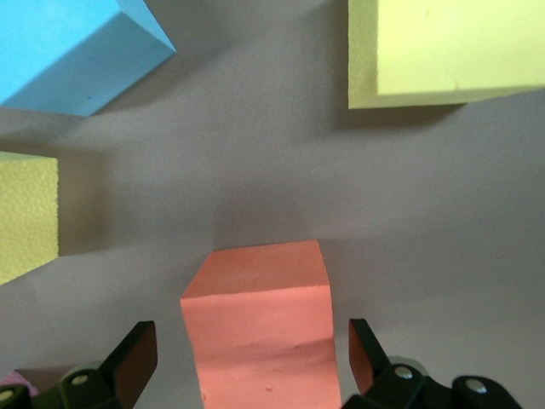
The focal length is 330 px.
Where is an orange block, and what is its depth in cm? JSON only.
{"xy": [259, 320], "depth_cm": 13.1}
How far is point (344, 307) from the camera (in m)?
0.195
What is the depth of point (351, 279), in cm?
19.1
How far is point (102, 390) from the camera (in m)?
0.098
